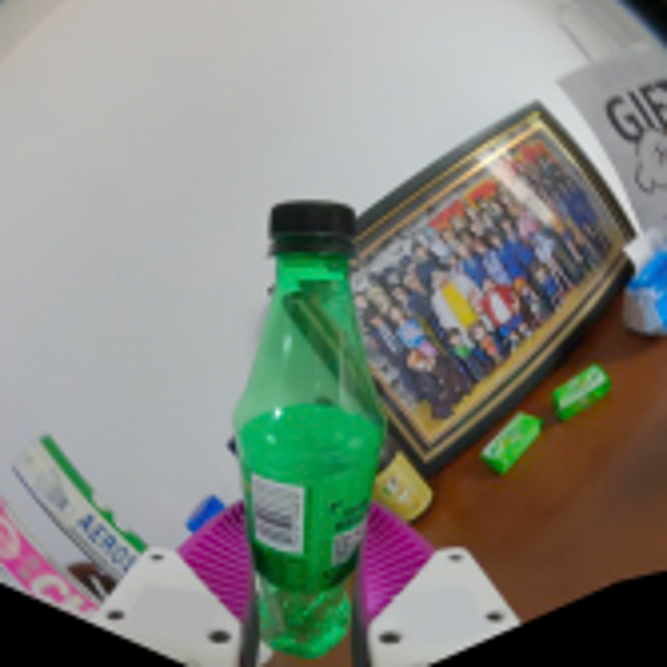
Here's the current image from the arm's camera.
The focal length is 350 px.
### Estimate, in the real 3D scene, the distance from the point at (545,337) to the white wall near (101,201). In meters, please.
0.762 meters.

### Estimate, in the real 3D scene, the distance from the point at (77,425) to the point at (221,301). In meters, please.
0.378 meters.

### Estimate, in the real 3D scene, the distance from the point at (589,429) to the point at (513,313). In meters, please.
0.207 meters.

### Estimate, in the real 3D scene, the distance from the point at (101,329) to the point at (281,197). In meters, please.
0.373 meters.

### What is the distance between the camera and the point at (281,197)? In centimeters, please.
50.7 centimeters.

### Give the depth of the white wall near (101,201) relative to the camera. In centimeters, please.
48.1 centimeters.

